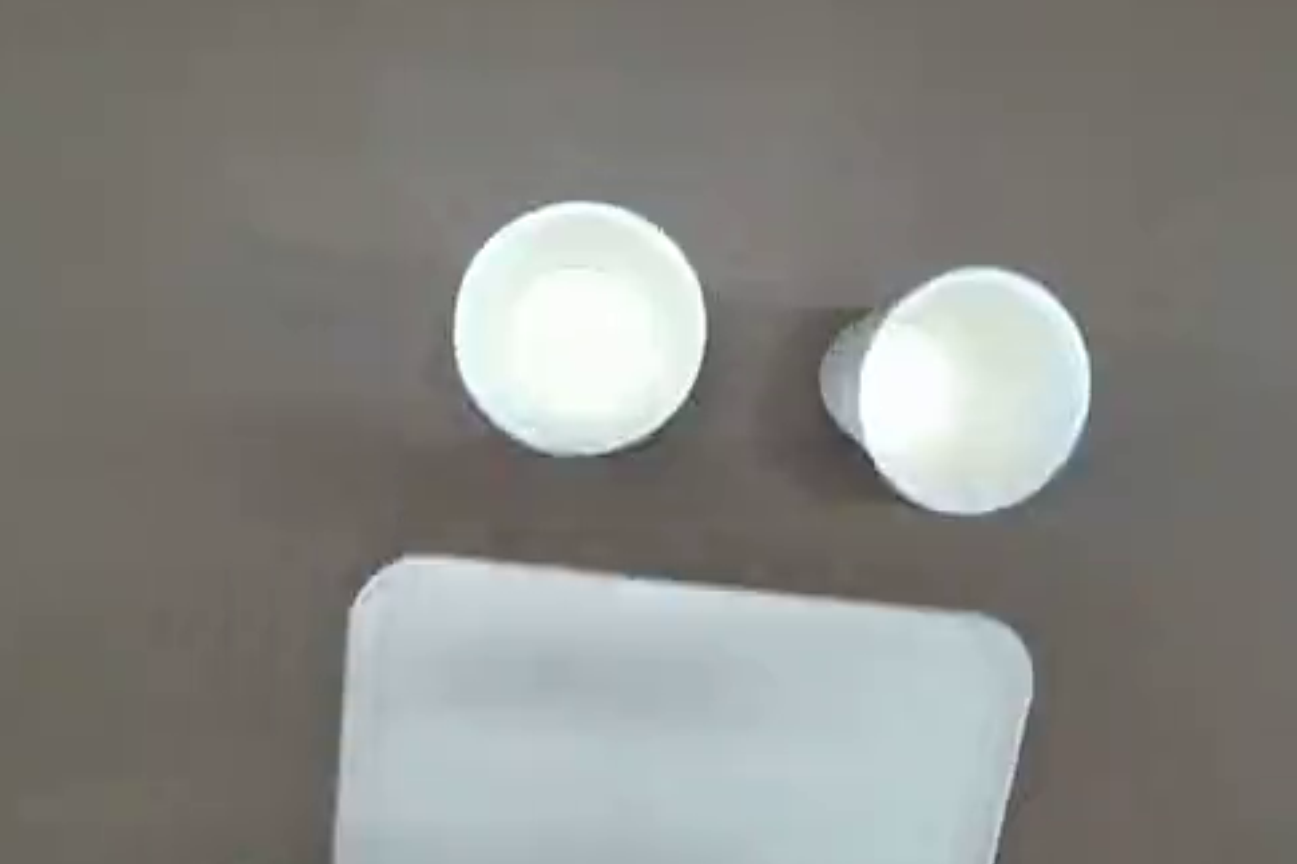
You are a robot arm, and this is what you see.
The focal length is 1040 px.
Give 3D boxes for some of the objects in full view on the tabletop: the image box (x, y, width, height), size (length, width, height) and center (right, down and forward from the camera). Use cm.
1. white cup: [821, 267, 270, 249], [7.9, 7.6, 10.5], [10.4, -1.6, 40.2] cm

